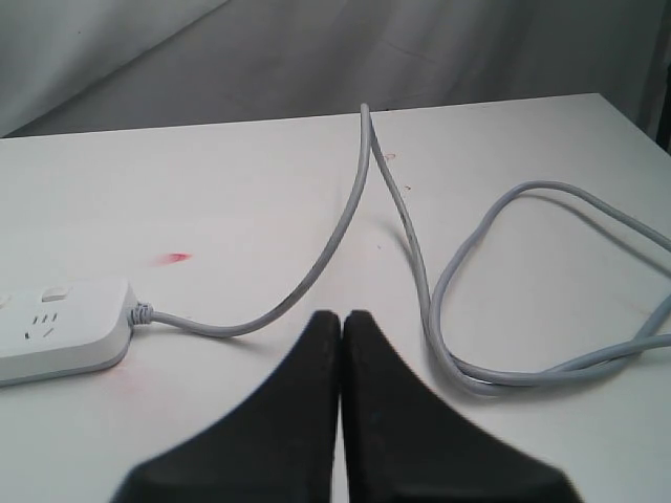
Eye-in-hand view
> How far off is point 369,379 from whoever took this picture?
Its depth is about 8.5 cm.
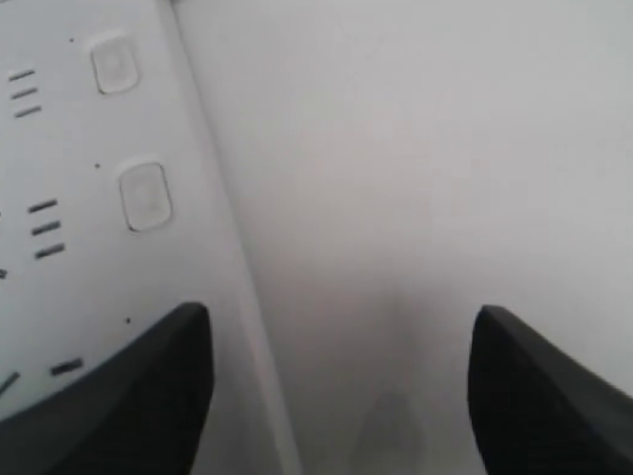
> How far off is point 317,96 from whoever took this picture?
Its depth is about 18.5 cm.
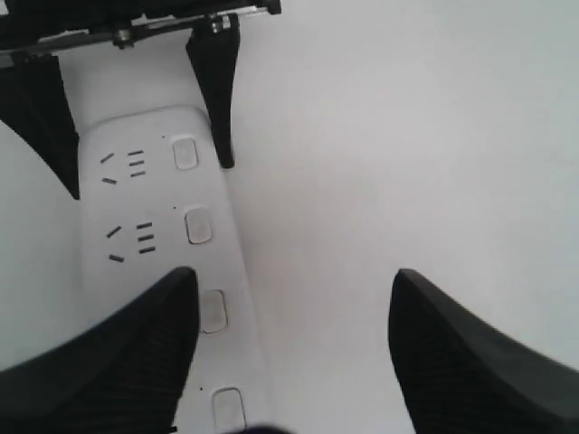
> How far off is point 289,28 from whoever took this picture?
Its depth is about 30.5 cm.
